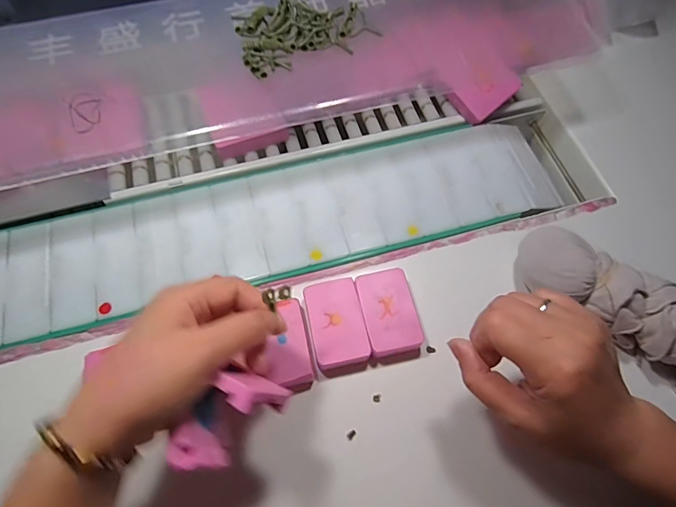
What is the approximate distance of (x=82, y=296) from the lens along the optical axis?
37.5 centimetres

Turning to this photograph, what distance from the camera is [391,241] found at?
0.40m

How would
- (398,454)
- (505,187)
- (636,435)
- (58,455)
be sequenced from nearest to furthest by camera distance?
(58,455), (636,435), (398,454), (505,187)

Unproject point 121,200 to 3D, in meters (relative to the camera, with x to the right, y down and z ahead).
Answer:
(-0.217, -0.053, 0.424)

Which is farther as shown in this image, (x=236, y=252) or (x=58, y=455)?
(x=236, y=252)

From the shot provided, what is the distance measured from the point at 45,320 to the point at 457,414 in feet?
1.18

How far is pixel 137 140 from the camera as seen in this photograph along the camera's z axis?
1.486ft

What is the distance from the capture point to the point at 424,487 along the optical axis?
0.32 metres

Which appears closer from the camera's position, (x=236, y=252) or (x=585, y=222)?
(x=236, y=252)

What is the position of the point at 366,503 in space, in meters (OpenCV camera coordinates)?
(0.021, 0.189, 0.317)

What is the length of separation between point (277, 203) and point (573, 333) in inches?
11.07

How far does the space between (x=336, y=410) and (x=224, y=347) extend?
0.15m

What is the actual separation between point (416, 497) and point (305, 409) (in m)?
0.11

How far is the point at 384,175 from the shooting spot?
0.43 metres

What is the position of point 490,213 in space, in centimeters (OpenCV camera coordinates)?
(15.1, -4.0, 41.5)

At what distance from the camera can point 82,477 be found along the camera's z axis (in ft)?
0.65

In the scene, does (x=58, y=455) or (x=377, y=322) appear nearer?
(x=58, y=455)

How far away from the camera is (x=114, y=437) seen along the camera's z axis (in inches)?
7.89

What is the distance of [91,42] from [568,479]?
1.757 feet

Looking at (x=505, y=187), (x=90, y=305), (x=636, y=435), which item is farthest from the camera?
(x=505, y=187)

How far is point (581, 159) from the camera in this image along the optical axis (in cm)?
46.2

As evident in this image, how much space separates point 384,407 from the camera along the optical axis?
343 millimetres

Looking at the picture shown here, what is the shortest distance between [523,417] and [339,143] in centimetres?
32.5
